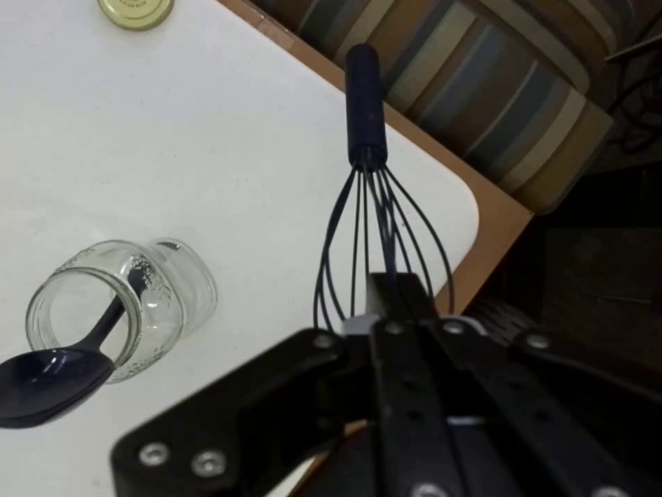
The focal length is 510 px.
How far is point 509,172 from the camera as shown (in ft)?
1.656

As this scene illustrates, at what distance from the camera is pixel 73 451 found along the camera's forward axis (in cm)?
44.9

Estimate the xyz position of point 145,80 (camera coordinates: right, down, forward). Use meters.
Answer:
(-0.166, -0.150, 0.444)

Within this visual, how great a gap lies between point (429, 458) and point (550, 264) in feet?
3.804

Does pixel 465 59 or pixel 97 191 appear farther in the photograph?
pixel 465 59

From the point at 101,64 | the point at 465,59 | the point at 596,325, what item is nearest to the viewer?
the point at 101,64

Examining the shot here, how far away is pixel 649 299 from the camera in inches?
44.70

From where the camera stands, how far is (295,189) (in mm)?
449

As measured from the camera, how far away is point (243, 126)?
1.468 feet

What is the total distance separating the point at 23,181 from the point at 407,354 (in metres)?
0.449

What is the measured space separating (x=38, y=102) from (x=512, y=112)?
1.439 feet

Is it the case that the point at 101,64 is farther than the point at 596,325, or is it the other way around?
the point at 596,325

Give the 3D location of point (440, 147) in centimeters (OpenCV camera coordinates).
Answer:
(10.2, -9.5, 48.0)

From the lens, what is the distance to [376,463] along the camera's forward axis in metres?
0.084

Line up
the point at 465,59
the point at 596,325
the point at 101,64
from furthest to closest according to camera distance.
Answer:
1. the point at 596,325
2. the point at 465,59
3. the point at 101,64

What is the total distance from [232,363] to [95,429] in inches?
5.48

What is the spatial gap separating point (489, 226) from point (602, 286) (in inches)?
31.35

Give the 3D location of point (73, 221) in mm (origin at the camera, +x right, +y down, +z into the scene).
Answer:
(-232, -25, 445)

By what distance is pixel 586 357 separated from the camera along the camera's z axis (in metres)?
0.116

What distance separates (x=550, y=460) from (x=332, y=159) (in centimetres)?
39.0

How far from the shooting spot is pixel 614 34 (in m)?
0.605

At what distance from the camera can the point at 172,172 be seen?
446mm

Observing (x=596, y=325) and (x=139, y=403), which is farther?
(x=596, y=325)
